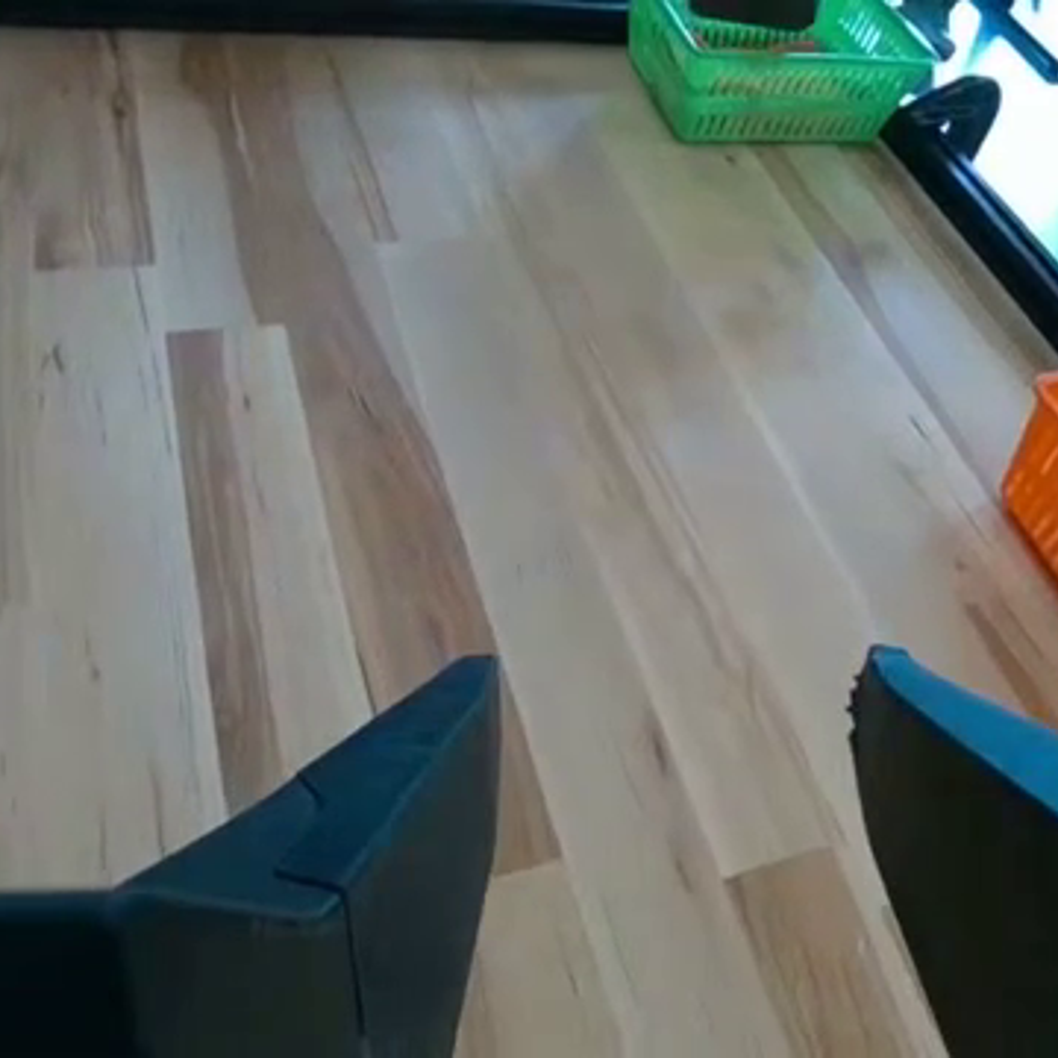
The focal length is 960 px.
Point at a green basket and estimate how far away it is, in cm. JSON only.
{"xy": [750, 92], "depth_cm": 49.6}
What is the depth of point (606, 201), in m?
0.471
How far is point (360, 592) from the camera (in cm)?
31.3
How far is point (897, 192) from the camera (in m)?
0.534
